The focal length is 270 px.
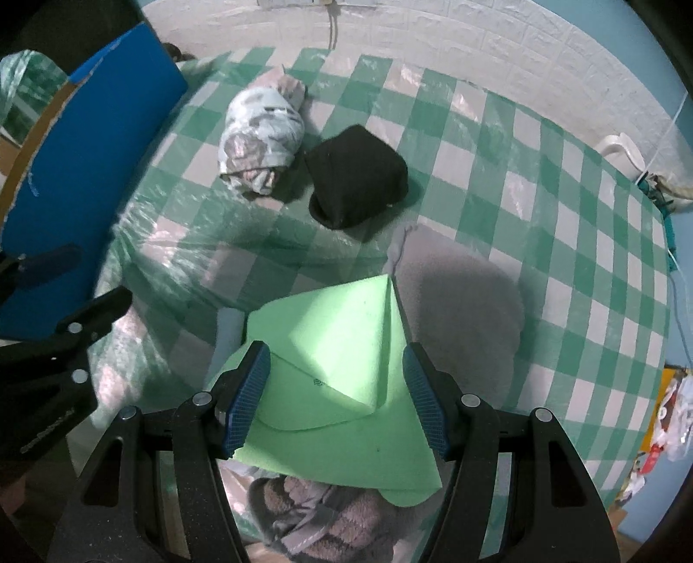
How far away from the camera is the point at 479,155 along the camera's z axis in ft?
0.57

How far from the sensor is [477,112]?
17.1cm

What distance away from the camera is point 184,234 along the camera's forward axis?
171mm

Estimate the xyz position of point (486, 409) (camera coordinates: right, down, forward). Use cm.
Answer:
(4.7, 4.0, 6.6)

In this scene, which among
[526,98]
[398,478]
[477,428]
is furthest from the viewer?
[526,98]

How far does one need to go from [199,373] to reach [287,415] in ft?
0.28

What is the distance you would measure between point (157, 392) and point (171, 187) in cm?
15.6

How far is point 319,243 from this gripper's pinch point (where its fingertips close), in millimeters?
77

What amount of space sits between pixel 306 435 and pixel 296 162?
17.5cm

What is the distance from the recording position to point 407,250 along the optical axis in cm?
17.1

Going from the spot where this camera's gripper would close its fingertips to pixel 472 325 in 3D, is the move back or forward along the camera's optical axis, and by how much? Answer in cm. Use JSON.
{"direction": "forward", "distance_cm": 2.6}

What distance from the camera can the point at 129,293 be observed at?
0.12 m

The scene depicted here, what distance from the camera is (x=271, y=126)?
143mm

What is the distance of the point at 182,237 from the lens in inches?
6.73

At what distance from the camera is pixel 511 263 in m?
0.17

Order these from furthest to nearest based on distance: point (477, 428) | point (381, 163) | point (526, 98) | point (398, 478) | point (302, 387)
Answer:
point (526, 98)
point (381, 163)
point (302, 387)
point (398, 478)
point (477, 428)

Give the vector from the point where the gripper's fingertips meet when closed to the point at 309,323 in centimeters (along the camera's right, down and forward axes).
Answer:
(-1.4, -1.5, 0.3)

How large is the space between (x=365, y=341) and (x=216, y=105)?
0.23m

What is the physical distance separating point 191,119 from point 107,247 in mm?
135

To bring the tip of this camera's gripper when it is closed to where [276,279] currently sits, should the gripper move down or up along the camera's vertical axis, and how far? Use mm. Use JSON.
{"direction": "up", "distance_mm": 37}

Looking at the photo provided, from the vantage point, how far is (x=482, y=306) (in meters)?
0.16

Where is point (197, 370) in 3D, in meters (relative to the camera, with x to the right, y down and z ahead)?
(-0.093, 0.061, 0.156)

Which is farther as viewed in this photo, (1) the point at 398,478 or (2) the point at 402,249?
(2) the point at 402,249

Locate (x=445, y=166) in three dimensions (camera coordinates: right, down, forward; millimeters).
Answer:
(83, -86, 177)

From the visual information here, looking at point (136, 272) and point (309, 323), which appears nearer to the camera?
point (309, 323)

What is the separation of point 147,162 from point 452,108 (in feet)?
0.92
